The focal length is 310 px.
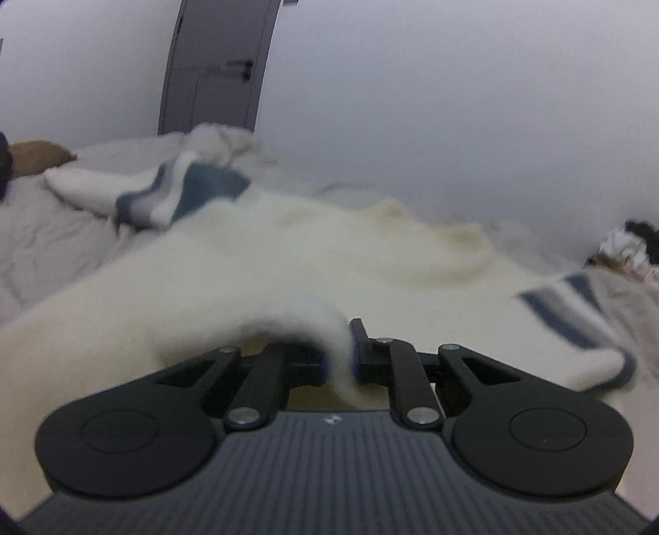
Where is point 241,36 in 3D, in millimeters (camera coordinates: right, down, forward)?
(-530, -1277, 1335)

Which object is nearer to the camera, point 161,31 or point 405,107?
point 405,107

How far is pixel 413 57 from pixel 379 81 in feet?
0.569

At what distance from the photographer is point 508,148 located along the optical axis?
902 millimetres

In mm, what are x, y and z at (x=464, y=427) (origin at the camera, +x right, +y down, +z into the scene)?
(26, 33, 51)

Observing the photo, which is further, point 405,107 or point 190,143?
point 405,107

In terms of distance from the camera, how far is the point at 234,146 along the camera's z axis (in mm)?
834

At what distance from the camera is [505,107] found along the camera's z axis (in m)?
0.856

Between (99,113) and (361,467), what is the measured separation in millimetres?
2294

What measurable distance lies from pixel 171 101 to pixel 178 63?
0.959 ft

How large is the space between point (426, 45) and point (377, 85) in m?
0.270

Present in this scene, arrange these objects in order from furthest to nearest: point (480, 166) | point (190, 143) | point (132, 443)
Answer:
point (480, 166)
point (190, 143)
point (132, 443)

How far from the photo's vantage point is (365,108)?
3.755 feet

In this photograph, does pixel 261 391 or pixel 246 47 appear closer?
pixel 261 391

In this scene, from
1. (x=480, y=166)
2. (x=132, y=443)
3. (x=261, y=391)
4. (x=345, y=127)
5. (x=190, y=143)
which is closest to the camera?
(x=132, y=443)

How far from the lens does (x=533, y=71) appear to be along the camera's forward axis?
741 mm

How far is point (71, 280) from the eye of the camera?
0.249 m

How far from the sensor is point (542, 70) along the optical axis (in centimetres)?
72.2

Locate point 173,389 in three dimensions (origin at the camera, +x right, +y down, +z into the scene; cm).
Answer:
(-3.8, 3.0, 6.1)

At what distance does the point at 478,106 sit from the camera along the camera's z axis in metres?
0.907

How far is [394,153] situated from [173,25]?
6.352 ft

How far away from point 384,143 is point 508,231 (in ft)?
2.313

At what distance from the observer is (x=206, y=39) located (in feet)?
4.776
